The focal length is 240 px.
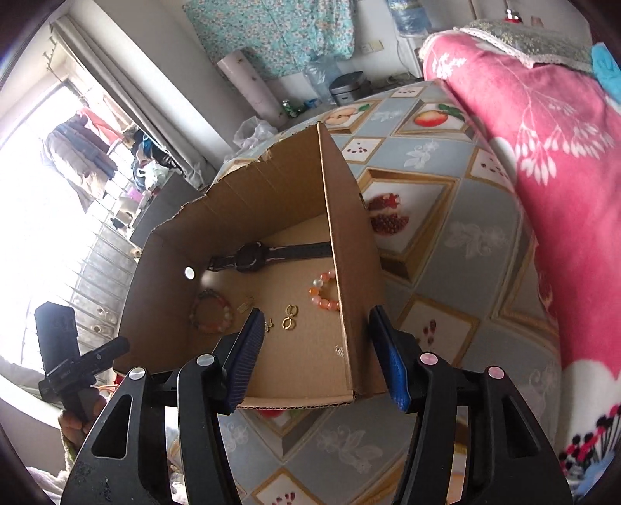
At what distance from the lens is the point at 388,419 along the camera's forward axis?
0.150 metres

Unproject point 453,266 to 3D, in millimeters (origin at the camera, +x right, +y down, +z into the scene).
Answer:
(118, 10, 183)

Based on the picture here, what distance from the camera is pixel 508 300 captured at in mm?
140

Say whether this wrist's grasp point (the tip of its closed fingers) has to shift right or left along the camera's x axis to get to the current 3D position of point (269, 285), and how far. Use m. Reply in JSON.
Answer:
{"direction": "left", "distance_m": 0.057}

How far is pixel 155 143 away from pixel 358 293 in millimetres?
1990

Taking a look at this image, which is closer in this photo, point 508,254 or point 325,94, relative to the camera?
point 508,254

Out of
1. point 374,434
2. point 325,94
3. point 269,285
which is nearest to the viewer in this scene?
point 374,434

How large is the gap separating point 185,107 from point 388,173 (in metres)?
1.716

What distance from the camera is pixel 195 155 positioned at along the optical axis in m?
1.628

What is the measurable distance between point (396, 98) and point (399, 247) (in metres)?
0.342

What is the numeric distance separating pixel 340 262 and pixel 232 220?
8.79 inches

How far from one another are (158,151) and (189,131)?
1.043 feet

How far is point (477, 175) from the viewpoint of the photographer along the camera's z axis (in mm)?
206

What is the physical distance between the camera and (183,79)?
3.806 feet

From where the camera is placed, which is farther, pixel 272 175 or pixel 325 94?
pixel 325 94

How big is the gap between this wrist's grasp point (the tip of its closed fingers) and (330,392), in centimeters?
9.7

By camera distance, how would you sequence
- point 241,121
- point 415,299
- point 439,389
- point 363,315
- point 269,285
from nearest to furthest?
point 439,389 < point 363,315 < point 415,299 < point 269,285 < point 241,121

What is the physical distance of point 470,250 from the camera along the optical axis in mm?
178

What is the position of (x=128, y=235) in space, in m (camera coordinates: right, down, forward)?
(-1.240, -0.134, 1.203)

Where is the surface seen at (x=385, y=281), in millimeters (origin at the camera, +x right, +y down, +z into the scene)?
(63, 24, 215)

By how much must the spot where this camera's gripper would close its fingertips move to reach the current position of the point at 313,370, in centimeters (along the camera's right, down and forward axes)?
(-0.5, 6.8, 7.0)

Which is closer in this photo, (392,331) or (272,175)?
(392,331)

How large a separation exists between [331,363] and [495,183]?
0.803ft

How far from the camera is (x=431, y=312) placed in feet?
0.581

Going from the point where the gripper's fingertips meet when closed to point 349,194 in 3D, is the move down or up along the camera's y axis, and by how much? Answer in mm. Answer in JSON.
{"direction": "up", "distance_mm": 87}

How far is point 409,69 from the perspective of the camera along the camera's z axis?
132.0cm

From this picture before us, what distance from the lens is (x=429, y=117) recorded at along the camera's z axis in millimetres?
295
